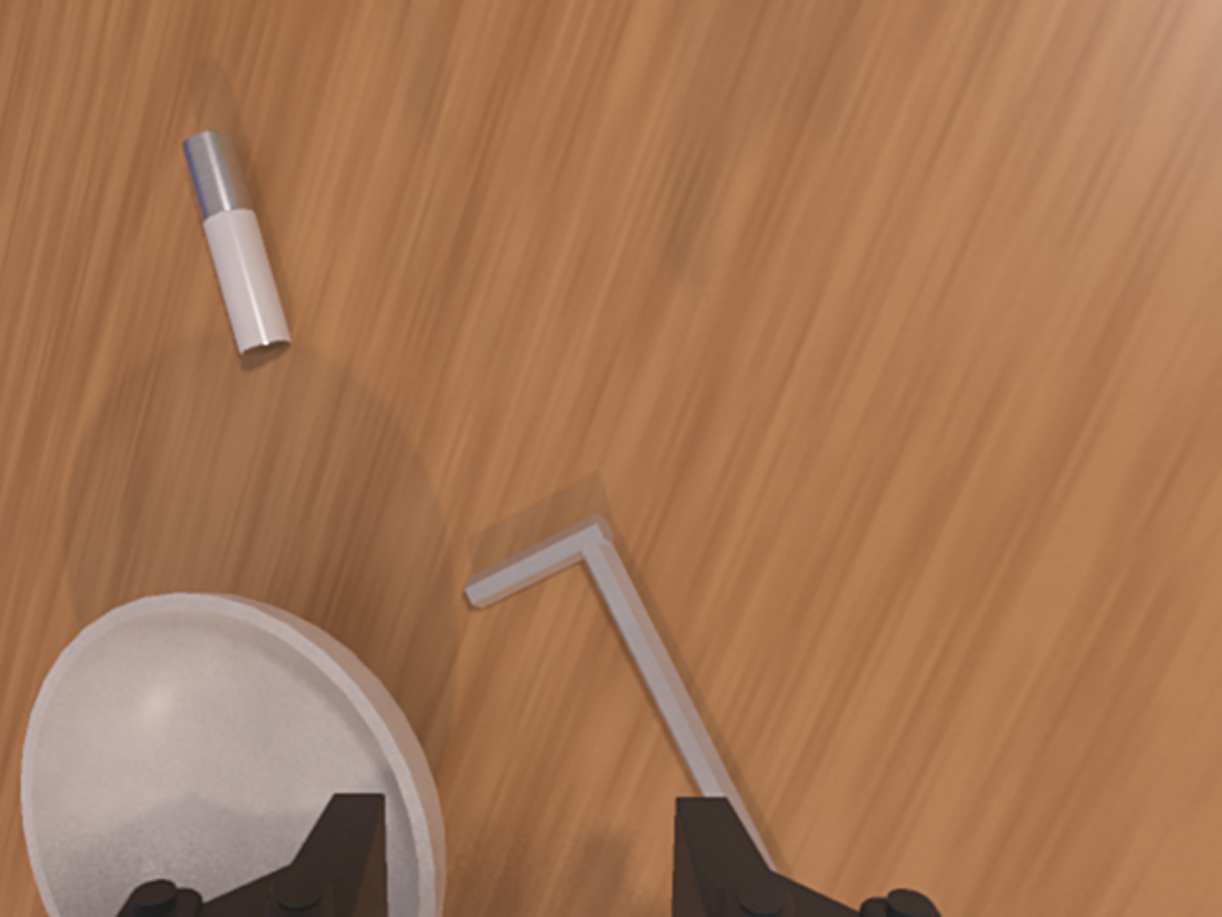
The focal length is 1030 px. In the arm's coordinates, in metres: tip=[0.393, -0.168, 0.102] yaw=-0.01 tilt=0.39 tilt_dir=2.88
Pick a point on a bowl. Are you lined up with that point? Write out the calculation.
Bowl: pixel (212, 757)
Where the gripper would land: (651, 716)
Error right in the picture ≈ -0.097 m
Error up in the picture ≈ -0.022 m
Picture right, in the arm's axes = (cos(yaw), sin(yaw)) = (cos(-0.01), sin(-0.01)) = (1.000, -0.010)
Picture up, in the arm's axes = (-sin(yaw), cos(yaw)) = (0.010, 1.000)
Move = error right × picture right + error up × picture up = -0.097 × (1.000, -0.010) + (-0.022) × (0.010, 1.000) = (-0.097, -0.021) m
Target = tip + move = (0.393, -0.168) + (-0.097, -0.021) = (0.296, -0.189) m
Distance to move = √((-0.097)² + (-0.021)²) = 0.099 m
Lined up (within 0.02 m)? 0.099 ≥ 0.02, so no
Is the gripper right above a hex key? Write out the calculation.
Hex key: pixel (636, 635)
Where the gripper would land: (651, 716)
Error right in the picture ≈ -0.001 m
Error up in the picture ≈ 0.016 m
Picture right, in the arm's axes = (cos(yaw), sin(yaw)) = (cos(-0.01), sin(-0.01)) = (1.000, -0.010)
Picture up, in the arm's axes = (-sin(yaw), cos(yaw)) = (0.010, 1.000)
Move = error right × picture right + error up × picture up = -0.001 × (1.000, -0.010) + 0.016 × (0.010, 1.000) = (-0.001, 0.016) m
Target = tip + move = (0.393, -0.168) + (-0.001, 0.016) = (0.392, -0.152) m
Distance to move = √((-0.001)² + 0.016²) = 0.016 m
Lined up (within 0.02 m)? 0.016 < 0.02, so yes
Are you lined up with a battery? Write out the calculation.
Battery: pixel (235, 241)
Where the gripper would land: (651, 716)
Error right in the picture ≈ -0.083 m
Error up in the picture ≈ 0.088 m
Picture right, in the arm's axes = (cos(yaw), sin(yaw)) = (cos(-0.01), sin(-0.01)) = (1.000, -0.010)
Picture up, in the arm's axes = (-sin(yaw), cos(yaw)) = (0.010, 1.000)
Move = error right × picture right + error up × picture up = -0.083 × (1.000, -0.010) + 0.088 × (0.010, 1.000) = (-0.082, 0.089) m
Target = tip + move = (0.393, -0.168) + (-0.082, 0.089) = (0.311, -0.079) m
Distance to move = √((-0.082)² + 0.089²) = 0.121 m
Lined up (within 0.02 m)? 0.121 ≥ 0.02, so no
